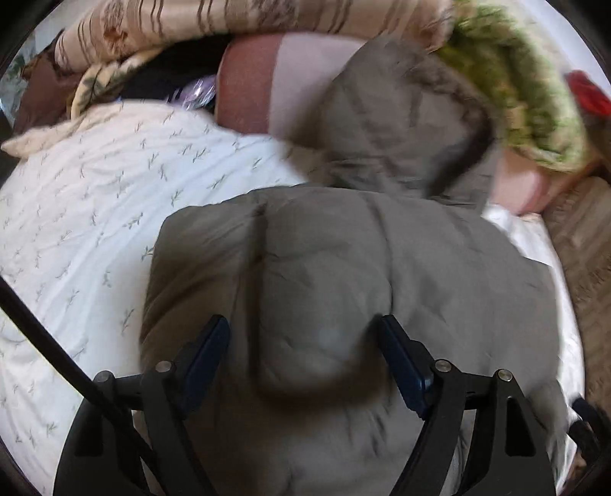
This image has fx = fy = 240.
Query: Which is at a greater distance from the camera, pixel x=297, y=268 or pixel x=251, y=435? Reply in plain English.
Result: Measured from the camera, the farther of pixel x=297, y=268 and pixel x=251, y=435 is pixel x=297, y=268.
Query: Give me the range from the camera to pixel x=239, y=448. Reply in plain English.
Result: The distance from the camera to pixel x=239, y=448 comes out to 74mm.
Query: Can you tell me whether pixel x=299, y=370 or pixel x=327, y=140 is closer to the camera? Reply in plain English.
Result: For pixel x=299, y=370 versus pixel x=327, y=140, closer to the camera is pixel x=299, y=370.
